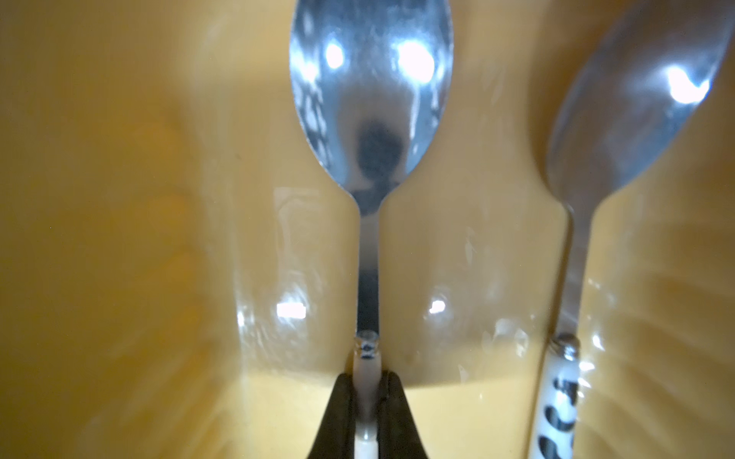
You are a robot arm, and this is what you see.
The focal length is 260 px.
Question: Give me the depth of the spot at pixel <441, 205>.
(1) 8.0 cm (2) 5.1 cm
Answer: (1)

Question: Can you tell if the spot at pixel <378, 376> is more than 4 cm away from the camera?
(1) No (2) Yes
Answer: (2)

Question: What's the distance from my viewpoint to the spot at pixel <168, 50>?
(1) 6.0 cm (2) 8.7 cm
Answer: (1)

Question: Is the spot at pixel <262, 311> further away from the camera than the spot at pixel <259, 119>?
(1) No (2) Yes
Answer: (2)

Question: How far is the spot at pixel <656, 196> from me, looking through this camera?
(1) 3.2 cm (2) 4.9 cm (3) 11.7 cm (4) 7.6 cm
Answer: (4)

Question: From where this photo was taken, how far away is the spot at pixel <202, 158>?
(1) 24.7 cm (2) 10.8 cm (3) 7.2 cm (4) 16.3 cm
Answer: (3)

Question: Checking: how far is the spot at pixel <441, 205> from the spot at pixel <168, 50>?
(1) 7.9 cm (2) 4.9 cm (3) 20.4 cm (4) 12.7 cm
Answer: (1)

